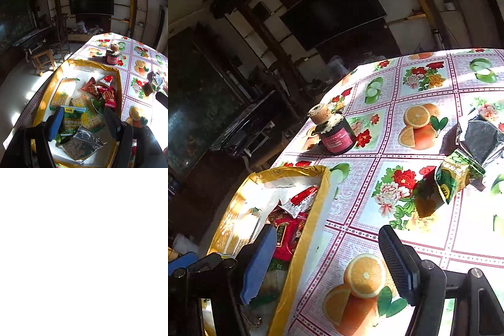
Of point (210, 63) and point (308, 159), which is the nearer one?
point (308, 159)

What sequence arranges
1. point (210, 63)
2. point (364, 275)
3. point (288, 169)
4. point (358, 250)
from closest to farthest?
1. point (364, 275)
2. point (358, 250)
3. point (288, 169)
4. point (210, 63)

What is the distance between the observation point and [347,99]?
446 millimetres

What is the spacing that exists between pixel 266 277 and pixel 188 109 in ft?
10.55

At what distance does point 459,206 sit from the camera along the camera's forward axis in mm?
156

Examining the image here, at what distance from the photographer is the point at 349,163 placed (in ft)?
0.97

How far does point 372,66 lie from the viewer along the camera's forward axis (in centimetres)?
43.5

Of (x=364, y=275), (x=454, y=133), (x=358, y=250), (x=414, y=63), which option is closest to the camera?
(x=364, y=275)

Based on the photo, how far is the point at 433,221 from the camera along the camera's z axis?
0.16 metres

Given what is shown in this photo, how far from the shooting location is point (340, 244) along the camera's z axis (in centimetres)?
20.2

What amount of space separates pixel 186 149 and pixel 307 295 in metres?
3.06

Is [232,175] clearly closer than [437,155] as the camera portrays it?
No

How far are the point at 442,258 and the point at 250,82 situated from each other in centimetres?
372.8

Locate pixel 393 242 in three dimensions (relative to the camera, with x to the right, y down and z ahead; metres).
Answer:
(0.031, 0.039, 0.089)

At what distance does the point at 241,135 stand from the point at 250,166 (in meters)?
0.31

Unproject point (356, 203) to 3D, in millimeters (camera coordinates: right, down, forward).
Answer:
(27, 46, 235)

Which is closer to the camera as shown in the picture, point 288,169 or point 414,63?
point 288,169

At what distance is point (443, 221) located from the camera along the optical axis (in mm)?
157

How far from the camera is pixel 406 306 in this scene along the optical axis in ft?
0.39

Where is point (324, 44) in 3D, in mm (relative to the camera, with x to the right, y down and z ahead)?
(-133, -1702, 2084)

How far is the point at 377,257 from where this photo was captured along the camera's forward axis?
170 mm

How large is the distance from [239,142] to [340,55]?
1.76 metres

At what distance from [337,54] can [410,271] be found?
2.66m
